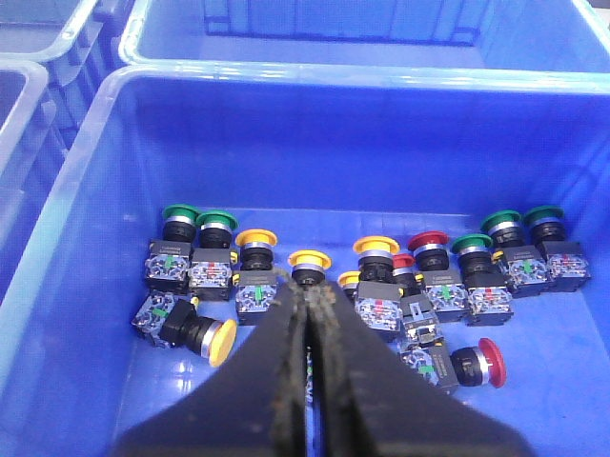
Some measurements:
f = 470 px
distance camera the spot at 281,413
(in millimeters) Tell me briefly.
Maybe 62 millimetres.
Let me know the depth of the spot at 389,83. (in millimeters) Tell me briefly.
Looks like 360 millimetres.
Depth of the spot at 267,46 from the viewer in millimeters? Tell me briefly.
That's 663 millimetres.
